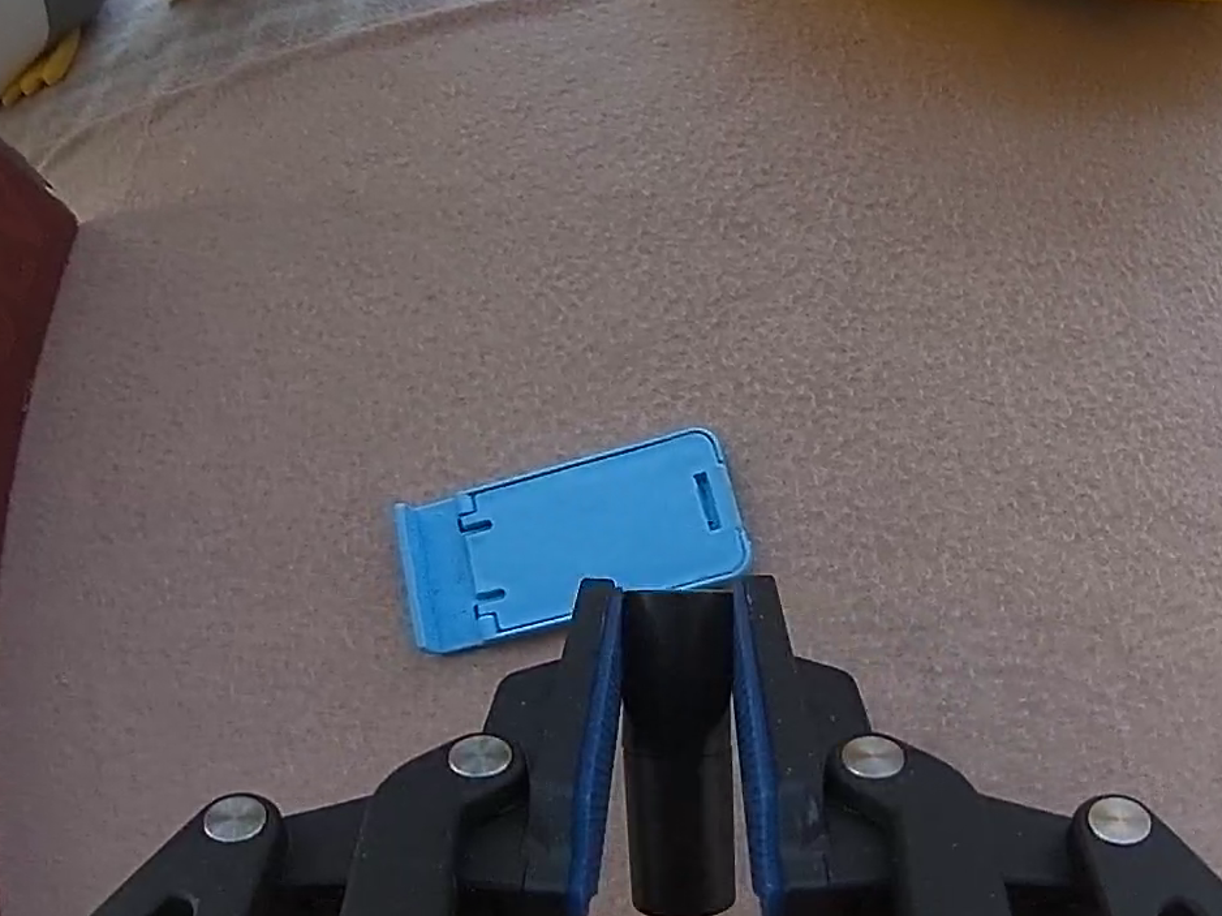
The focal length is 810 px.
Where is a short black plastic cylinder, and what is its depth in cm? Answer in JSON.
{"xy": [679, 761], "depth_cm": 10.7}
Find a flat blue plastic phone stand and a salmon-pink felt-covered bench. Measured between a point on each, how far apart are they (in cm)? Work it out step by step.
Flat blue plastic phone stand: at (575, 540), depth ≈ 17.7 cm
Salmon-pink felt-covered bench: at (1063, 403), depth ≈ 17.9 cm
Offset across the image ≈ 12.1 cm
Depth offset = 17.9 - 17.7 = 0.2 cm
Total distance = √(offset across the image² + depth offset²) = √(12.1² + 0.2²) = 12.1 cm
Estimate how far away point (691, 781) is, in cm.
10.6
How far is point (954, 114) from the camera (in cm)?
21.6
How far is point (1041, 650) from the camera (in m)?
0.158
